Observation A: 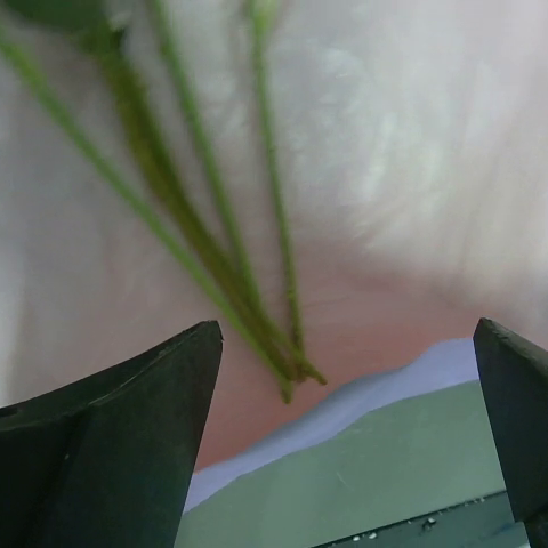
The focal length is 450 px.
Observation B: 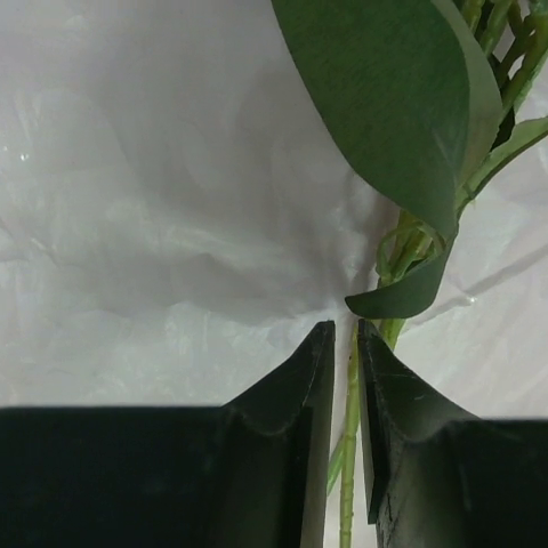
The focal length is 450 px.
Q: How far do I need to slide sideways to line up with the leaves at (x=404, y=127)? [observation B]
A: right by 0.5 inches
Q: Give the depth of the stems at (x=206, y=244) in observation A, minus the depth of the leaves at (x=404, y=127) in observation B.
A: 3.9 inches
